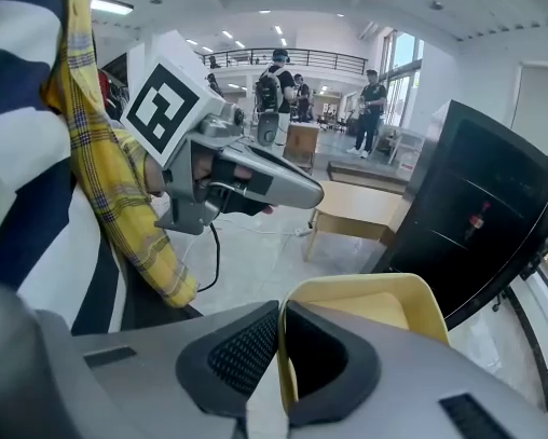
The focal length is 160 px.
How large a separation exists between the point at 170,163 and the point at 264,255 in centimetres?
94.0

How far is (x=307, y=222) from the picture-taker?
1289mm

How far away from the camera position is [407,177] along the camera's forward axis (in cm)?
185.8

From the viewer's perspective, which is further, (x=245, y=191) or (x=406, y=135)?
(x=406, y=135)

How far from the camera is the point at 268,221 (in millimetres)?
1284

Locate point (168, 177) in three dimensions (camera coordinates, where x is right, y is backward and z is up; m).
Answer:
(-0.095, -0.132, 0.038)

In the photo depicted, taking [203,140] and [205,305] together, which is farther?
[205,305]

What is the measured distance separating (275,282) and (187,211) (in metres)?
0.803

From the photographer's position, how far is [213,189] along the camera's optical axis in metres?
0.157

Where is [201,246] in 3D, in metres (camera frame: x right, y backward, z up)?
(-0.486, -1.032, -0.176)

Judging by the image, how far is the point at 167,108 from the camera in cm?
10.5

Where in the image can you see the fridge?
(477,223)

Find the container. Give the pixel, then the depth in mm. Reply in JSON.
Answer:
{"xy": [369, 303], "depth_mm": 124}

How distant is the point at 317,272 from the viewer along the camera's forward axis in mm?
931

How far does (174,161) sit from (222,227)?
1.138 metres

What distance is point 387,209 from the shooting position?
0.876 meters

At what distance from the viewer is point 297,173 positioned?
0.517ft

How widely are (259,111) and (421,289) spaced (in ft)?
5.680

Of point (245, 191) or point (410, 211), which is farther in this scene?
point (410, 211)
